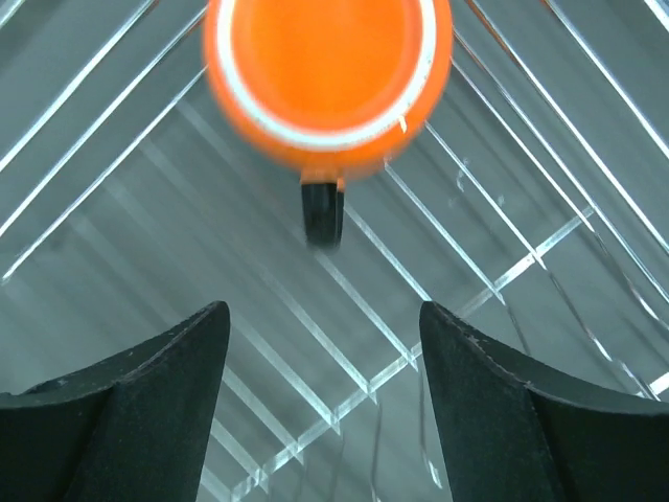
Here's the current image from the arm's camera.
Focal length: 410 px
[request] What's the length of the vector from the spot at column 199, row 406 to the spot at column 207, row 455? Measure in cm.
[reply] approximately 19.8 cm
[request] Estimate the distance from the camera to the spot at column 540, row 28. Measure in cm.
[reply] approximately 22.8 cm
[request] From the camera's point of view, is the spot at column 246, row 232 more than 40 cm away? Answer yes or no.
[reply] no
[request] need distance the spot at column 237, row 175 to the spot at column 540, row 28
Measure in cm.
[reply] approximately 19.3 cm
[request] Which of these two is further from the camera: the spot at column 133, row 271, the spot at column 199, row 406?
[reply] the spot at column 133, row 271
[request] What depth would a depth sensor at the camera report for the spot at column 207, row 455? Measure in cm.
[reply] approximately 28.0 cm
